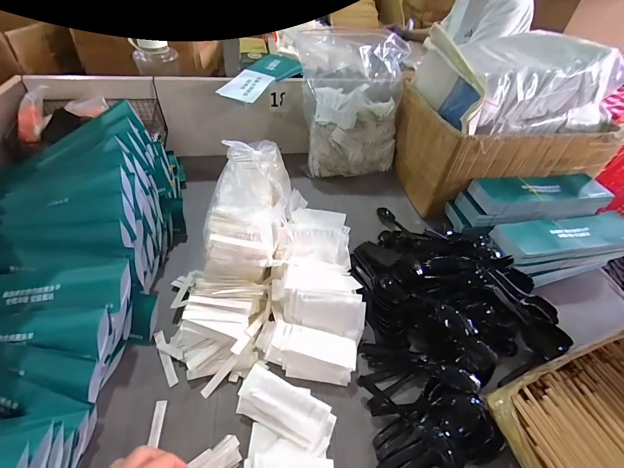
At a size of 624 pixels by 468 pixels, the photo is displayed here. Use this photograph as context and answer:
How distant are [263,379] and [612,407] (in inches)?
18.14

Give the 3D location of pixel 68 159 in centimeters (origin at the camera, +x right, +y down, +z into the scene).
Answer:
(-44.1, -13.5, 57.2)

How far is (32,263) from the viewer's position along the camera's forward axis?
47.7cm

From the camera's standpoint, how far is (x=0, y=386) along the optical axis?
15.66 inches

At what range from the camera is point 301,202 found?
740mm

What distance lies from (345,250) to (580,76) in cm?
55.6

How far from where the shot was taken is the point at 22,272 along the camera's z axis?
47.2cm

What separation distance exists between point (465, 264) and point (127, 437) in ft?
1.84

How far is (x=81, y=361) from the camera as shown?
0.41 metres

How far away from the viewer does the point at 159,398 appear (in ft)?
1.43

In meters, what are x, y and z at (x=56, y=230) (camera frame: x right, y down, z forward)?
(-0.393, -0.005, 0.486)

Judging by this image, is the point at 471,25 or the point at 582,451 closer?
the point at 582,451

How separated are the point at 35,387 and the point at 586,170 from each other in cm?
105.6

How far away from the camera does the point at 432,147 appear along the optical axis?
670 mm

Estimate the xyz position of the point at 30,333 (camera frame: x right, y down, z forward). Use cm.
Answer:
(-37.7, 13.3, 42.3)

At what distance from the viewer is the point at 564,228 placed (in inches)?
24.22

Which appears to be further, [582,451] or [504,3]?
[504,3]

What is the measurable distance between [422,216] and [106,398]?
674 millimetres

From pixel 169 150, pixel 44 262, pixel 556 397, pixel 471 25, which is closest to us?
pixel 556 397

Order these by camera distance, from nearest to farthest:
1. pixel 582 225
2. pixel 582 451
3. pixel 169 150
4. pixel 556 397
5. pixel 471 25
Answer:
pixel 582 451 < pixel 556 397 < pixel 582 225 < pixel 169 150 < pixel 471 25

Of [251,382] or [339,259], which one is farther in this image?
[339,259]

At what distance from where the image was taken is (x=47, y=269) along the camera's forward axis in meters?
0.47

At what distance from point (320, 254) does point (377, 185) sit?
36.5 cm
